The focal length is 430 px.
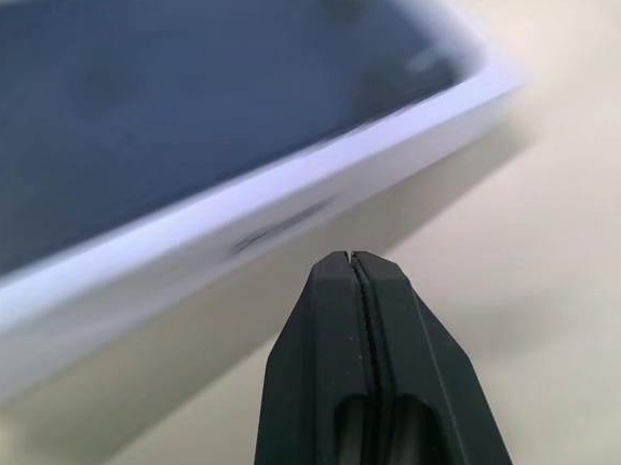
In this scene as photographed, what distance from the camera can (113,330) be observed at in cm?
10.3

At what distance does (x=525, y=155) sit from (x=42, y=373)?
0.524 ft

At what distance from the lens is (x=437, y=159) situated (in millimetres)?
142

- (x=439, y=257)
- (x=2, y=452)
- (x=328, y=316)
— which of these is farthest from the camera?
(x=439, y=257)

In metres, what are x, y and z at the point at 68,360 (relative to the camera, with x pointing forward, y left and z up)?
(0.102, 0.058, -0.031)

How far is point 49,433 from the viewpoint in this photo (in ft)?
0.318

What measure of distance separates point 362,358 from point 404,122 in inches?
3.84

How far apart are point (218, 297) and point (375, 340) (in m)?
0.054

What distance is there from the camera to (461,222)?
137 mm

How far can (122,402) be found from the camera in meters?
0.101

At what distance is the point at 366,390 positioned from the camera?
60mm

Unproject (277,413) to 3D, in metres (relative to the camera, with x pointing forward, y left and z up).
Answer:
(0.058, 0.005, -0.025)

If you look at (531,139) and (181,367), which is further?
(531,139)

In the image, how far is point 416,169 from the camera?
0.456 feet

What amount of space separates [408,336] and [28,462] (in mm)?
91

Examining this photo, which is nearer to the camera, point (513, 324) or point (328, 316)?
point (328, 316)

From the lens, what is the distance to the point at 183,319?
0.351 ft

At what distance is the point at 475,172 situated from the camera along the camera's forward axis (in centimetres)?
14.4

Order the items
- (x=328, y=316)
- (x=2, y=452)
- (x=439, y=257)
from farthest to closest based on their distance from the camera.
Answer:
(x=439, y=257) → (x=2, y=452) → (x=328, y=316)

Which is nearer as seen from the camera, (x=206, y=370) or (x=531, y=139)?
(x=206, y=370)

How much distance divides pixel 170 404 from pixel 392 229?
0.078 metres

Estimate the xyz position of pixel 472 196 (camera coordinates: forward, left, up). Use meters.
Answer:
(0.141, -0.054, 0.012)
